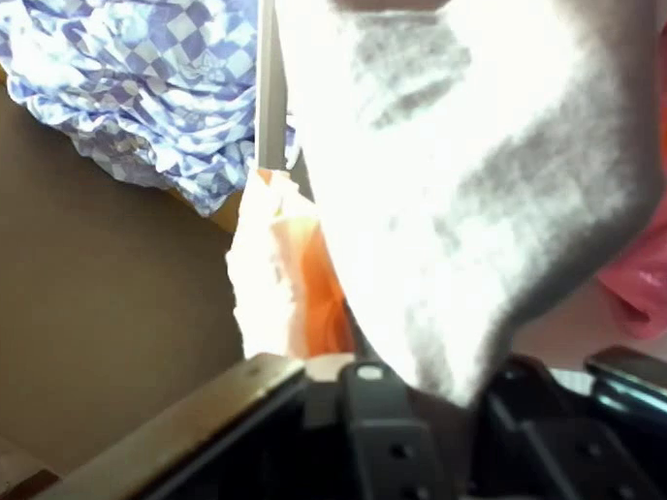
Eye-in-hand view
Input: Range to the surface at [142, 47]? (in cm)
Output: Approx. 48.9cm
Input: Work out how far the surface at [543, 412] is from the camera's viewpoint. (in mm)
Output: Approx. 128mm
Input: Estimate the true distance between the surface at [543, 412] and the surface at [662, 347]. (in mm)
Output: Approx. 411mm
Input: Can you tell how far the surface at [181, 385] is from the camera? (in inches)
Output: Approx. 20.1in
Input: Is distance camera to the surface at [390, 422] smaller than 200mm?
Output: Yep
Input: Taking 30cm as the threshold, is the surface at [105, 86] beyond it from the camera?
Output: Yep
